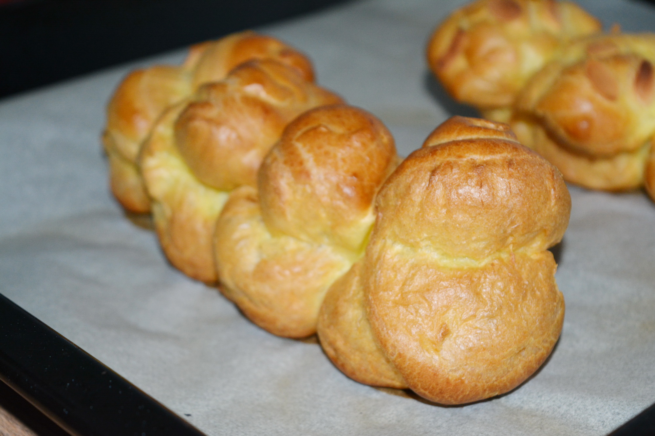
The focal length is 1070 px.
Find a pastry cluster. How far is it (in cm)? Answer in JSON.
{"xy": [346, 219], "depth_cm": 24.3}
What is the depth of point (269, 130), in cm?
26.8
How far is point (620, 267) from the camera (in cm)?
28.0
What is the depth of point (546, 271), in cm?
23.8
